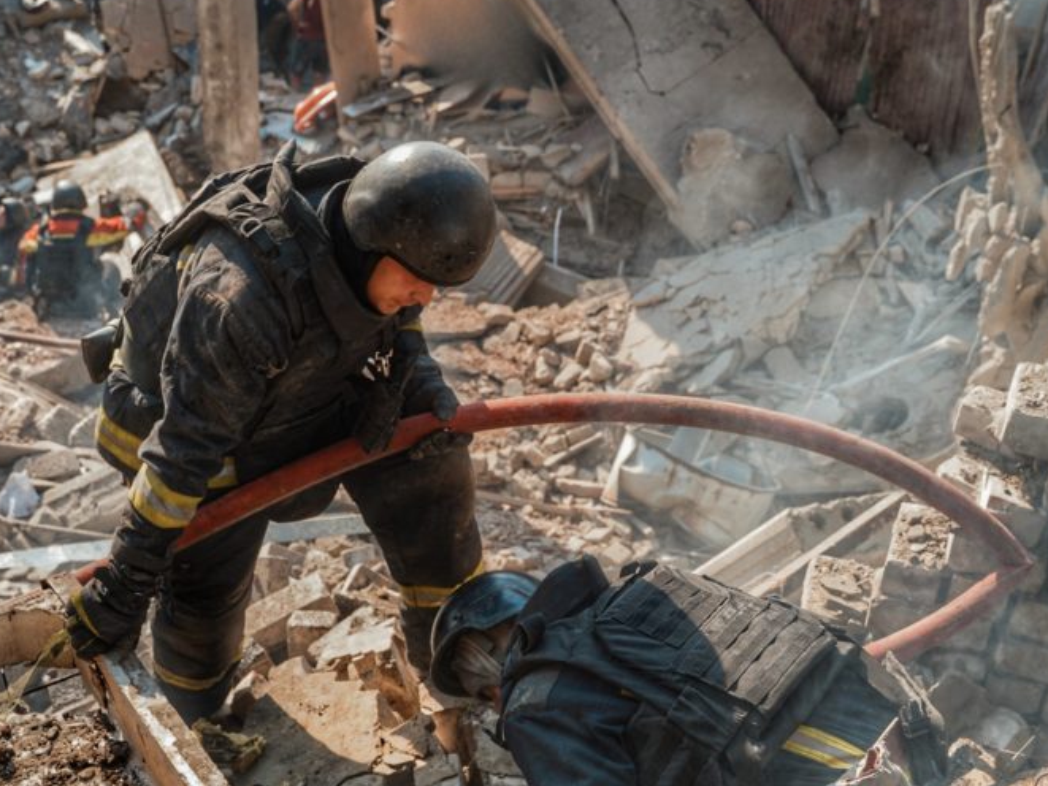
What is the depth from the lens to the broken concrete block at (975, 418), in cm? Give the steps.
Edges: (984, 386), (985, 451)
Physical size across the view: about 21.9 cm
Size in the image = sqrt((985 - 984)^2 + (451 - 386)^2) = 65 px
Focal length: about 1130 px
Depth = focal length * physical size / size in the image = 1130 * 21.9 / 65 = 380.7 cm
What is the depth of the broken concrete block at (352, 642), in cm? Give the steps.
Edges: (315, 670), (395, 617)
Physical size across the view: about 37.6 cm
Size in the image = sqrt((395 - 315)^2 + (670 - 617)^2) = 96 px
Depth = focal length * physical size / size in the image = 1130 * 37.6 / 96 = 442.6 cm
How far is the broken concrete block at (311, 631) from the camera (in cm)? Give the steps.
Edges: (286, 623), (336, 623)
Physical size across the view: about 21.0 cm
Size in the image = 336 - 286 = 50 px
Depth = focal length * physical size / size in the image = 1130 * 21.0 / 50 = 474.6 cm
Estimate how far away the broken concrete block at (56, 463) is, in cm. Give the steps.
Edges: (26, 470), (81, 455)
Physical size across the view: about 32.3 cm
Size in the image = sqrt((81 - 26)^2 + (470 - 455)^2) = 57 px
Depth = focal length * physical size / size in the image = 1130 * 32.3 / 57 = 640.3 cm
